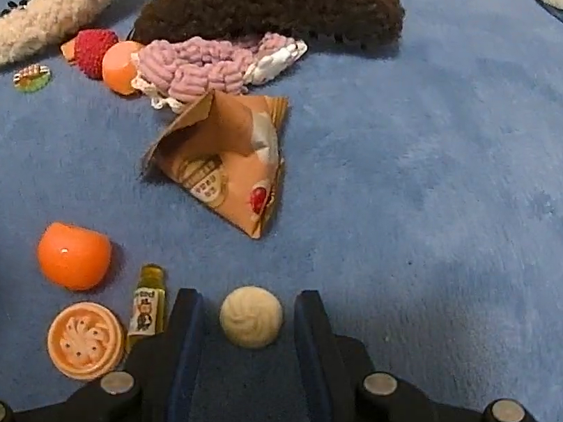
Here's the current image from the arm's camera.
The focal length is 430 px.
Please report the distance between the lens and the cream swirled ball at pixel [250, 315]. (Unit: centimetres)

Depth: 12.0 centimetres.

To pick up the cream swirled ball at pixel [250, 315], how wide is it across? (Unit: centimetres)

About 1.9 centimetres, judging by the image.

